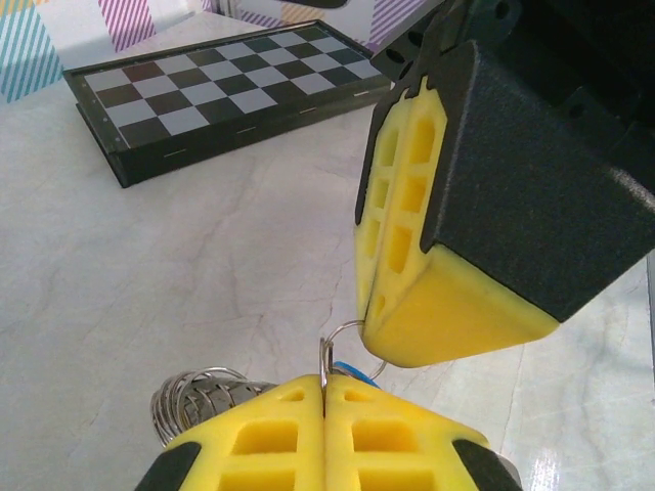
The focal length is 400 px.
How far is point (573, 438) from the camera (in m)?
0.26
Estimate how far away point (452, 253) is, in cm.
7.3
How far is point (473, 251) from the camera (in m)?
0.07
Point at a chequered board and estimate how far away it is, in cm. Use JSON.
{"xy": [158, 99], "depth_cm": 42.9}
